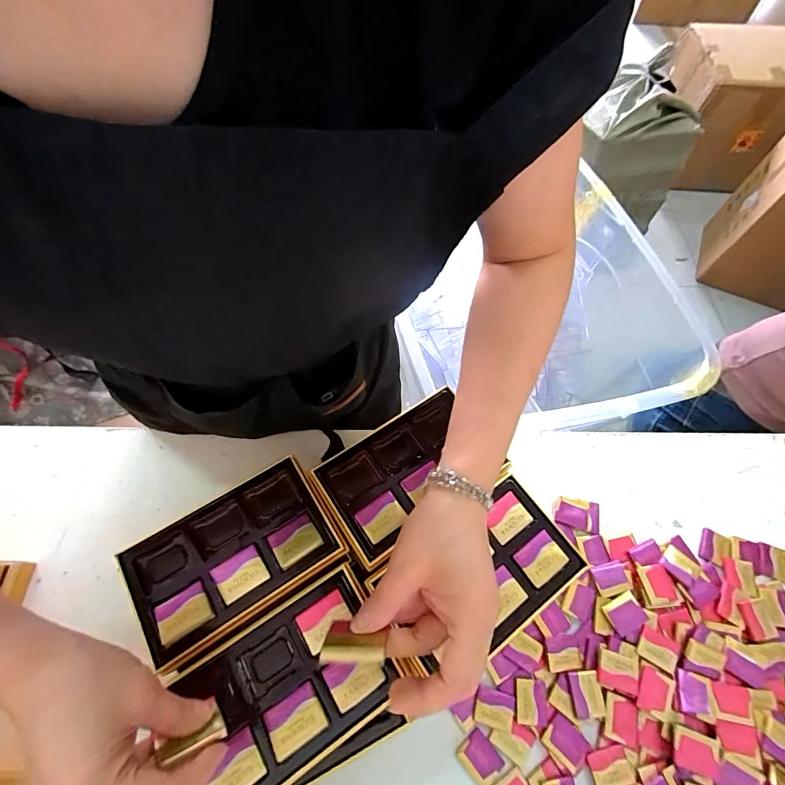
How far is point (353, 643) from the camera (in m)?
0.243
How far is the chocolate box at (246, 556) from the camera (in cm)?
34.7
